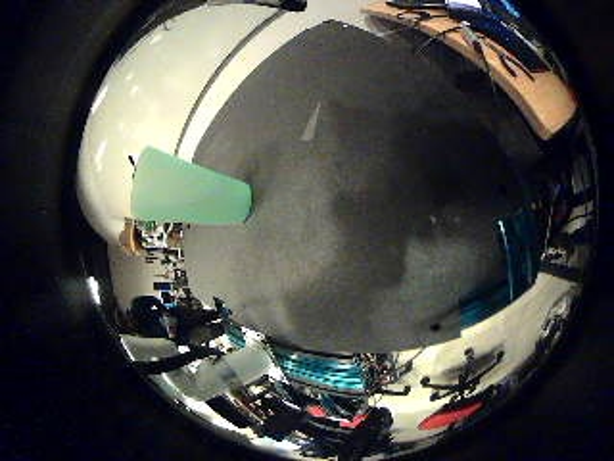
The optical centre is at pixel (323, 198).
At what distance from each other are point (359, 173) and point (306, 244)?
0.324 ft

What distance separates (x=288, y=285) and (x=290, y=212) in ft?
0.30

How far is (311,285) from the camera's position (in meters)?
0.14

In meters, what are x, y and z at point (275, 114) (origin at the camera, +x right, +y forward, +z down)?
(-0.121, 0.251, -0.163)

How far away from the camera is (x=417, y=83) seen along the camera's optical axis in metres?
0.14

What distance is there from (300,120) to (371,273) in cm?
22.9

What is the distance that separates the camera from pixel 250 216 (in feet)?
0.71

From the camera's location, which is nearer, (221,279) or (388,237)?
(388,237)

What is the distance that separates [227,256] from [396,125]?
35.7 cm

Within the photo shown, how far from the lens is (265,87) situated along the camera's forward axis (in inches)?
12.83

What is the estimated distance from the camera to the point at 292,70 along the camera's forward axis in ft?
0.94

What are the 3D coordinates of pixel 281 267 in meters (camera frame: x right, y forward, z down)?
(-0.071, 0.168, 0.093)

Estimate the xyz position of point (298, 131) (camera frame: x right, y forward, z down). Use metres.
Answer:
(-0.057, 0.205, -0.098)

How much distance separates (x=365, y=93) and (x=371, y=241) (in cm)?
18.6

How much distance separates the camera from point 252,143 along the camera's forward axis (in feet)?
0.87

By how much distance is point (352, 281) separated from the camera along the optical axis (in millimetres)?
128

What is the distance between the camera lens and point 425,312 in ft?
0.30

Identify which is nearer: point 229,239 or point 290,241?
point 290,241

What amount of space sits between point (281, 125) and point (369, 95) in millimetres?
155

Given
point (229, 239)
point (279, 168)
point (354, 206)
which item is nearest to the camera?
point (354, 206)

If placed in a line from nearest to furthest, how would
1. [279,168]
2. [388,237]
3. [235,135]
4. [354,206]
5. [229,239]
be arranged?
[388,237] → [354,206] → [279,168] → [229,239] → [235,135]

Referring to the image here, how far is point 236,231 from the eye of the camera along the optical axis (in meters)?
0.23

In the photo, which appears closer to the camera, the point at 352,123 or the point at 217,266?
the point at 352,123
